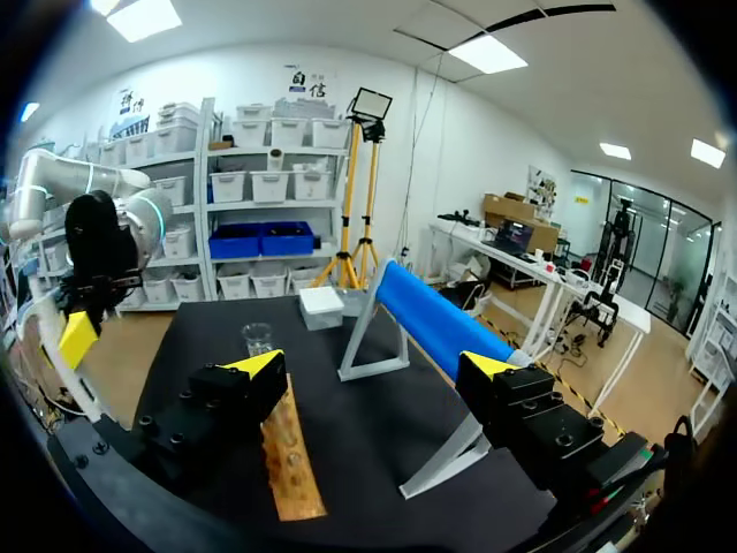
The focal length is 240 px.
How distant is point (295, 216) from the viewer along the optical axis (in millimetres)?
2293

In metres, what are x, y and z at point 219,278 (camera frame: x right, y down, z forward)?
(-1.298, 0.080, 1.757)

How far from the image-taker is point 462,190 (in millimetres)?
2899

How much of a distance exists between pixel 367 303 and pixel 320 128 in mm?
1658

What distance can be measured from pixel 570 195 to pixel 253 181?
19.952 feet

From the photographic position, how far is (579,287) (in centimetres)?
113.7

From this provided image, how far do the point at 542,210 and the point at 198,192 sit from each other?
16.879ft

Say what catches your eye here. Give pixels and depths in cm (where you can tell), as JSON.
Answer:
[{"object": "beaker", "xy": [256, 339]}, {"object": "wooden rack", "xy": [287, 462], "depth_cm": 21.8}, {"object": "blue stand", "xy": [432, 322], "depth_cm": 28.9}]

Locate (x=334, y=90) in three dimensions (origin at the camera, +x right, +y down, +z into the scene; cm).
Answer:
(-38.5, -176.8, 191.9)

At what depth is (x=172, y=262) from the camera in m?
1.461

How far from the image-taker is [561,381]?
131.9 centimetres

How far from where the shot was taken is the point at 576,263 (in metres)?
3.772

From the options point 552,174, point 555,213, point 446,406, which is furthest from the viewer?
point 555,213

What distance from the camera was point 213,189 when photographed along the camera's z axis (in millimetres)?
1466

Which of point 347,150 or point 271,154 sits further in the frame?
point 347,150

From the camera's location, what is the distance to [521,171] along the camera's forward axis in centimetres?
320.0

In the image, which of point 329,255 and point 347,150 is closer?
point 347,150

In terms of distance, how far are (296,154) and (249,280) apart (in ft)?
3.842
